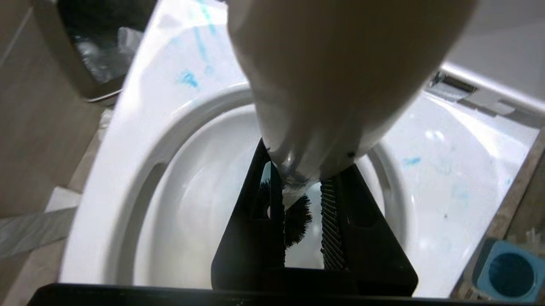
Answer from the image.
Query: How much larger is the depth of the spot at pixel (34,187) than that of the spot at pixel (145,46)?
Result: Around 361 millimetres.
Query: Which has the lower depth value, the spot at pixel (480,188) or the spot at pixel (222,165)?
Result: The spot at pixel (480,188).
Query: In this picture, how far from the camera is the spot at pixel (514,235)?
Result: Around 616 millimetres.
